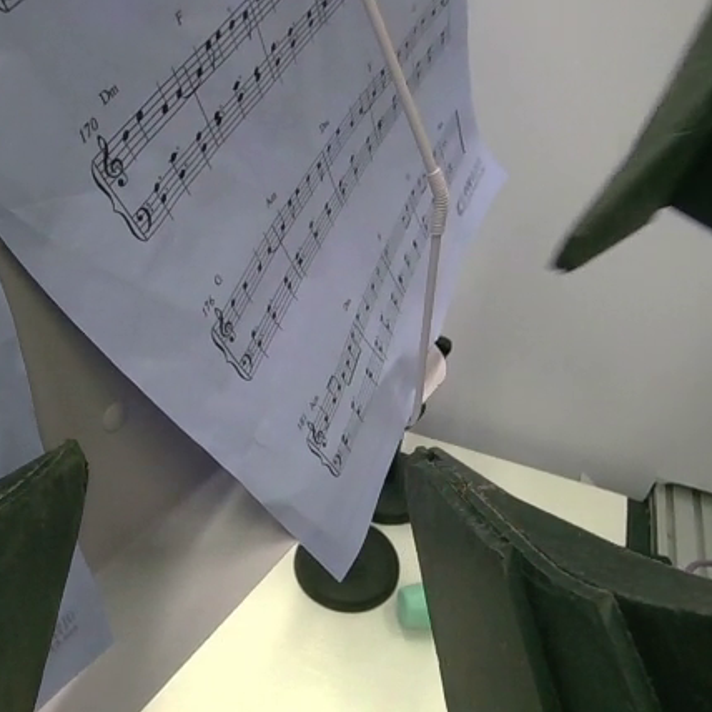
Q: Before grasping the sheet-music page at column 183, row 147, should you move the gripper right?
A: no
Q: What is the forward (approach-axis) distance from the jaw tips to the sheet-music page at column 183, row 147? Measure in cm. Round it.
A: It's 6cm.
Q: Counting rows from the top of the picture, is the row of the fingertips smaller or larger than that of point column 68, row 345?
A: The row number is larger for the fingertips.
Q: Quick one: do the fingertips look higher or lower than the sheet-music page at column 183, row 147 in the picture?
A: The fingertips are lower in the picture.
